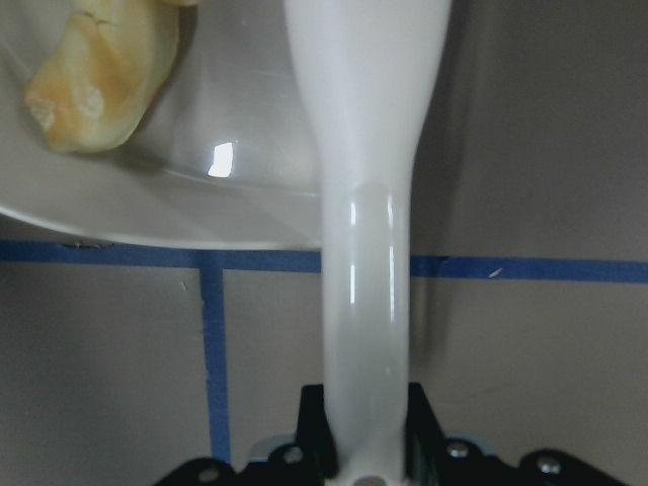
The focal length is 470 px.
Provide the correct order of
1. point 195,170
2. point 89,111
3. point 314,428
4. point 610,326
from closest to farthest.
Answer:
point 314,428 → point 89,111 → point 195,170 → point 610,326

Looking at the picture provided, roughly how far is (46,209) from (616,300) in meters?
0.223

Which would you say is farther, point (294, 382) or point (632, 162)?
point (294, 382)

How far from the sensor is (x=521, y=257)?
0.194 meters

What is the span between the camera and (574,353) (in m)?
0.210

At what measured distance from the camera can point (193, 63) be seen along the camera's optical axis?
0.167 meters

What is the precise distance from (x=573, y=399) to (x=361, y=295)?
0.503 ft

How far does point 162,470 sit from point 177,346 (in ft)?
0.256

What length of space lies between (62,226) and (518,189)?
165 millimetres

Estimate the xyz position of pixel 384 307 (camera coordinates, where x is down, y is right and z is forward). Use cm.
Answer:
(1.7, 1.6, 12.8)

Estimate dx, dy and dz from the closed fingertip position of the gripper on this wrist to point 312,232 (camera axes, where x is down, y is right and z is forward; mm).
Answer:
(-63, -17, 23)

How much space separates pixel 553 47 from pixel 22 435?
11.76 inches

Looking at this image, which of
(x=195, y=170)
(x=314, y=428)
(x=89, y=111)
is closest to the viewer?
(x=314, y=428)

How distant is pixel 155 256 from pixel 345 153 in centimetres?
11.3

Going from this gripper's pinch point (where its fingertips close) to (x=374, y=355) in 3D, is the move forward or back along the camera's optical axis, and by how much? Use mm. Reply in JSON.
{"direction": "back", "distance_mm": 31}

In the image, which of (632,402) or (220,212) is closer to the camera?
(220,212)

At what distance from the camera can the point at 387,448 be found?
133mm

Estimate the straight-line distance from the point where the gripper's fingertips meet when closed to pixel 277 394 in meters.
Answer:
0.074

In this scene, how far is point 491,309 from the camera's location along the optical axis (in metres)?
0.204

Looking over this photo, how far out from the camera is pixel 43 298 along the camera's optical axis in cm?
21.0

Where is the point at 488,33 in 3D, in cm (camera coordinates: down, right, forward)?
(-7.4, 5.7, 16.4)

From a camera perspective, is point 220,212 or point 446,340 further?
point 446,340

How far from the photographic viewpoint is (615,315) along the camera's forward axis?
0.666ft

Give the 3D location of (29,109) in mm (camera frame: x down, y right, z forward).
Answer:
(-48, -104, 165)

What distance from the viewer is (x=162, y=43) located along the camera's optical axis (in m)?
0.158

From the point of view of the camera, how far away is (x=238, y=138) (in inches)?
6.94

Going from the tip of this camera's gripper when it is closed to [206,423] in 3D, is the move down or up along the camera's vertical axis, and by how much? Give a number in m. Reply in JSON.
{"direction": "down", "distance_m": 0.031}
